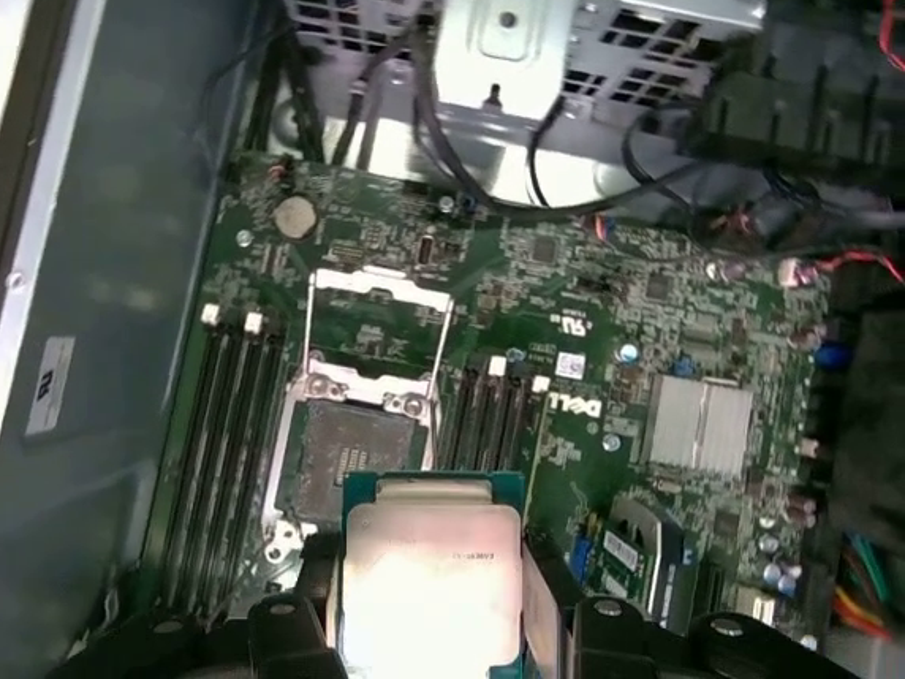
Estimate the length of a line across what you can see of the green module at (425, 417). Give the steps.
Real size ≈ 30.1 cm
Endpoints: (180, 376), (794, 479)
Apparent size = √((794 - 180)² + (479 - 376)²) = 623 px
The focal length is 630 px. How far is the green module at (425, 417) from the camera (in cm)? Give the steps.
Depth = focal length · real size / apparent size = 630 · 30.1 / 623 = 30.4 cm
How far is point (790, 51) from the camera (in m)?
0.237
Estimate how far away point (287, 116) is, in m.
0.331
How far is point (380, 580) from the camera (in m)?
0.147
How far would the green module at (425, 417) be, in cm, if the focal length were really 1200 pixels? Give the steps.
Depth = focal length · real size / apparent size = 1200 · 30.1 / 623 = 58.0 cm
